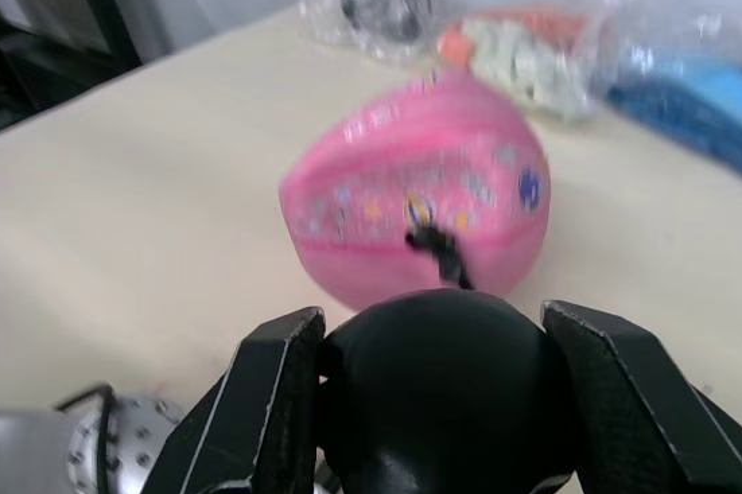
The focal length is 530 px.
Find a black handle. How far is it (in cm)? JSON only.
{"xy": [442, 415], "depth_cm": 7.6}
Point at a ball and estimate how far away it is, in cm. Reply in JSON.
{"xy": [414, 205], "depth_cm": 30.5}
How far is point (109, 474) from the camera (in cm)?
23.6
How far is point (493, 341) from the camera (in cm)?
8.6
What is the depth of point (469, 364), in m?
0.082
